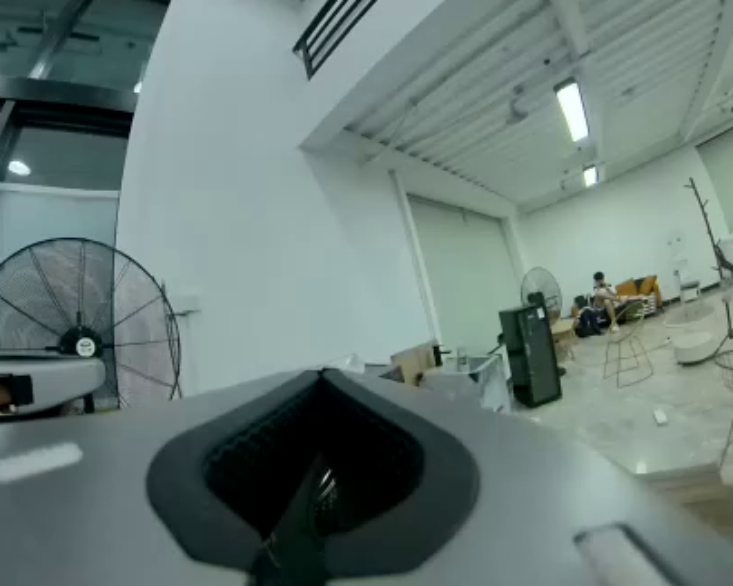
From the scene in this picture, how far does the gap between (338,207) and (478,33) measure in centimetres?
159.8

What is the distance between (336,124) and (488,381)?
6.991 feet

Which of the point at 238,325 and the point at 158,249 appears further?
the point at 238,325

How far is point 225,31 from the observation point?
58.32 inches

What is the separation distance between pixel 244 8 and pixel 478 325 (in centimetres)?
460.5

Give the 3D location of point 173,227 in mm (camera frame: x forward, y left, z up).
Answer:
(1162, 982, 305)

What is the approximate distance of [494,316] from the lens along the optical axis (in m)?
4.085

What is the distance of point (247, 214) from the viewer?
1.474 meters

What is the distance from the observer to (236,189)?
1444 mm

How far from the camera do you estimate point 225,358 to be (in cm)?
128.2

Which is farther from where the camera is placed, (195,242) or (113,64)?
(113,64)

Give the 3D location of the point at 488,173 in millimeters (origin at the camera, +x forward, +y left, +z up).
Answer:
(3649, -1831, 1663)

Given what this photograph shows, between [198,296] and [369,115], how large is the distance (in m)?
1.894

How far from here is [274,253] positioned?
61.89 inches

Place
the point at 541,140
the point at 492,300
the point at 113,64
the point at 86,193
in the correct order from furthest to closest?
the point at 492,300, the point at 541,140, the point at 113,64, the point at 86,193

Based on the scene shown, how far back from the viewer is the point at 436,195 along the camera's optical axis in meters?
3.344

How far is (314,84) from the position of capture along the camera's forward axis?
1607mm

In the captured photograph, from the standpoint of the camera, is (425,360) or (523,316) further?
(523,316)

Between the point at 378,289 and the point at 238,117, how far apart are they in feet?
5.394

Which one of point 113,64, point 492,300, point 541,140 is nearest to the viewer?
point 113,64

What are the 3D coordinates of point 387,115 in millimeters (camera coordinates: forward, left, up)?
(2011, -216, 1472)

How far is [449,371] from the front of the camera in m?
2.057

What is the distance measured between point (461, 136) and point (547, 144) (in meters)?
1.462
